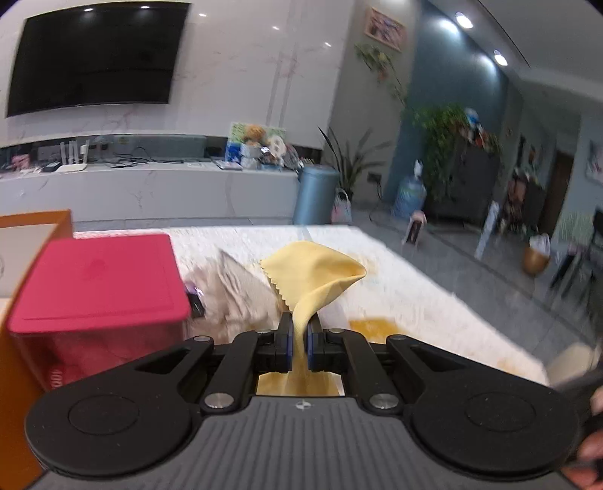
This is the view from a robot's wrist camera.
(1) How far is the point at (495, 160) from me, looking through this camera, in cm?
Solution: 273.5
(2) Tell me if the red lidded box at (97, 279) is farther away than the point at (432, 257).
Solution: No
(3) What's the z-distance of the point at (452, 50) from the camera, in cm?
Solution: 209.7
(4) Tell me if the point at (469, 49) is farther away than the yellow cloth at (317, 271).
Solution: Yes
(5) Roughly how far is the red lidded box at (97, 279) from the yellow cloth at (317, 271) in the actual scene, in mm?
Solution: 135
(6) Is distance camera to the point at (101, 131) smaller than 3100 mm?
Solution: Yes
